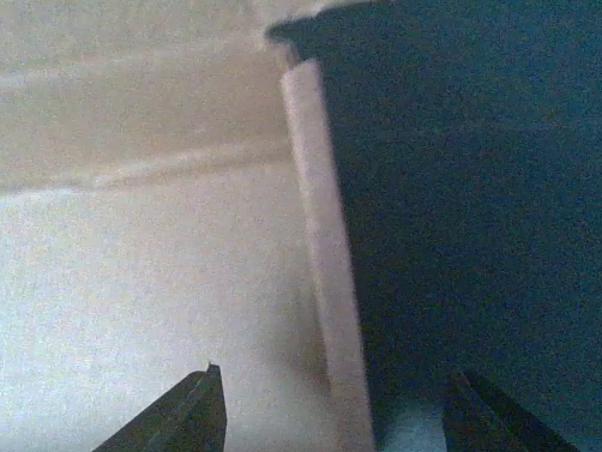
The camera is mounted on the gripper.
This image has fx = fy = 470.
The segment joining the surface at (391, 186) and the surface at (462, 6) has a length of 4.6 centimeters.
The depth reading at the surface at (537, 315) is 11.1 centimeters.
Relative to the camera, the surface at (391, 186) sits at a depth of 11.9 centimeters.
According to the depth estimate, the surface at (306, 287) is 12.4 centimeters from the camera.
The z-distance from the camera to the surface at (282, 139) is 12.4 centimeters.
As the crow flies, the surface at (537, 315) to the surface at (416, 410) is 3.9 centimeters.
